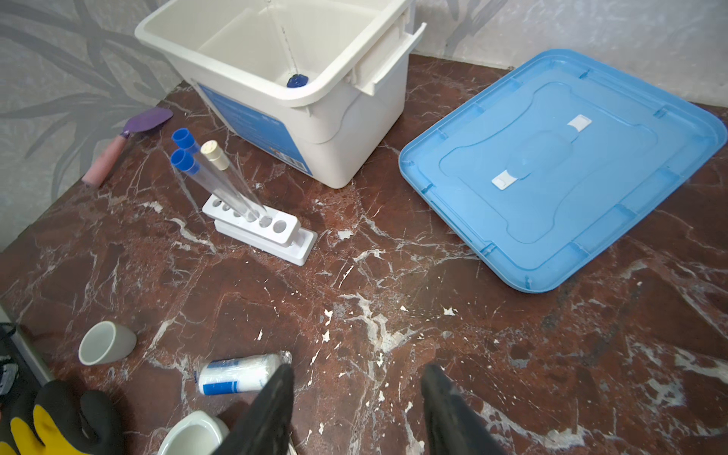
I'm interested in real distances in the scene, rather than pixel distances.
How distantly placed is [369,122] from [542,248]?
0.252 meters

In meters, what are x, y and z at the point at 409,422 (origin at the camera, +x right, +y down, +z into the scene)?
(0.054, 0.178, 0.251)

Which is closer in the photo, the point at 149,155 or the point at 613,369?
the point at 613,369

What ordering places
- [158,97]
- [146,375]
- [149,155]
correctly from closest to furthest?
[146,375] < [149,155] < [158,97]

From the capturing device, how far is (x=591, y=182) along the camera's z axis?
0.316 meters

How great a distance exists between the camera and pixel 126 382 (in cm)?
31.7

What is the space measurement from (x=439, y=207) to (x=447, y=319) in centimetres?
13.1

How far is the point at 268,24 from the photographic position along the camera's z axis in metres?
0.460

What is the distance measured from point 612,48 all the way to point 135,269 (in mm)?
776

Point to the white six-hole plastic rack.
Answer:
(260,240)

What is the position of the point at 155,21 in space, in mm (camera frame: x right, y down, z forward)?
(-269, -263, 347)

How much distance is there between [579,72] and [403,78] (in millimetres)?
275

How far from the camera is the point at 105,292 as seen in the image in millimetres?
380

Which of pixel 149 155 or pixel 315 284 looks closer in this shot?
pixel 315 284

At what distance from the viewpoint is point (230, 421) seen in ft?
0.913

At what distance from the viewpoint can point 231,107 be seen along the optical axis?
34.6cm

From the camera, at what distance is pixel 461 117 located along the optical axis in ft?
1.289

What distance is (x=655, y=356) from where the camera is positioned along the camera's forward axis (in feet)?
0.790
